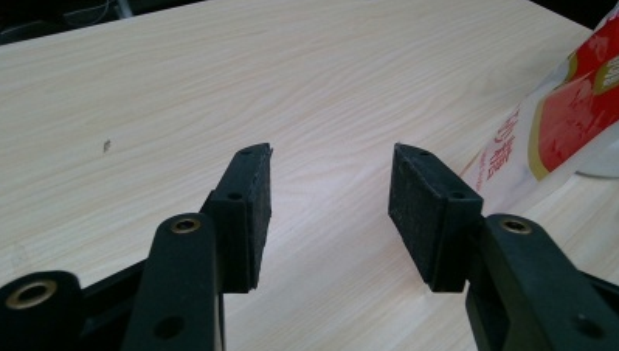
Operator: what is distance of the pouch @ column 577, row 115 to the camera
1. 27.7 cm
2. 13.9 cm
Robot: 2. 13.9 cm
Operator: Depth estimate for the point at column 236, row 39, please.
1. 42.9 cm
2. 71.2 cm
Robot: 1. 42.9 cm
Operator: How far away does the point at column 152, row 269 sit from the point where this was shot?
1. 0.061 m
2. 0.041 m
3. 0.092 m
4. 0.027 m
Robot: 1. 0.061 m
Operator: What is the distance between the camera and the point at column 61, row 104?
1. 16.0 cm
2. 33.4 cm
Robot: 2. 33.4 cm
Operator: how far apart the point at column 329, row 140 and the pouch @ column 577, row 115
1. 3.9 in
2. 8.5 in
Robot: 2. 8.5 in
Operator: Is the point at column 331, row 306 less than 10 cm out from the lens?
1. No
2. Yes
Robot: 1. No
